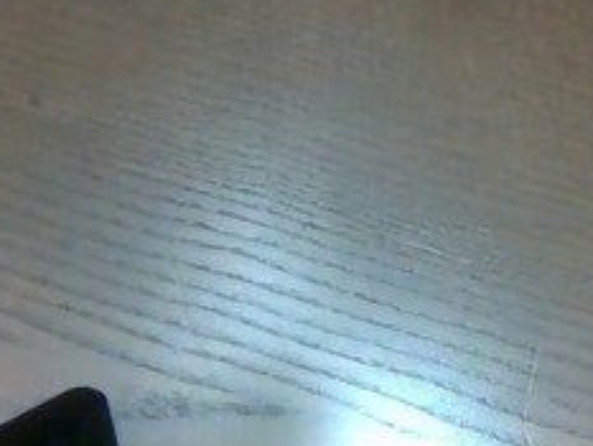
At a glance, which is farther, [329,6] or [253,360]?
[253,360]

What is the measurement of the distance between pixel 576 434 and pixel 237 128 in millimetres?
155

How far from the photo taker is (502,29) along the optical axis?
0.252m

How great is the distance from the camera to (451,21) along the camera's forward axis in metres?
0.254

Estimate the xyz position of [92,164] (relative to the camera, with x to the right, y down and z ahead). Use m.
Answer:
(-0.062, -0.019, 0.286)

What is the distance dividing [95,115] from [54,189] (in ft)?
0.091

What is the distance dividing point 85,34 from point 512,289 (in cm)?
15.8

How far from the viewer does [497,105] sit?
0.258m

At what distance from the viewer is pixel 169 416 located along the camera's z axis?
30.5cm

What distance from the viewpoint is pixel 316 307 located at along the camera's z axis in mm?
286

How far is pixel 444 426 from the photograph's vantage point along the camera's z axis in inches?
11.39

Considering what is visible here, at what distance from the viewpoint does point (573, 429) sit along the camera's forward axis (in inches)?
11.08

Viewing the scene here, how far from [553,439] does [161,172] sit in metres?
0.160

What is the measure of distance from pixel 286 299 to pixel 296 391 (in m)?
0.033

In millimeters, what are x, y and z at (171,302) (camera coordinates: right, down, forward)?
(-38, 25, 294)

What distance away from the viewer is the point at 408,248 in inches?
10.83

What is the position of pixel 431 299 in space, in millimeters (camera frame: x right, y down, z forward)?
(46, 26, 278)

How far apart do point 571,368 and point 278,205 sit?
0.113 metres

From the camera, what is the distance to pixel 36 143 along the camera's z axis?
28.8 cm

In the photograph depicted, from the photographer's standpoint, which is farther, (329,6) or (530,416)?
(530,416)
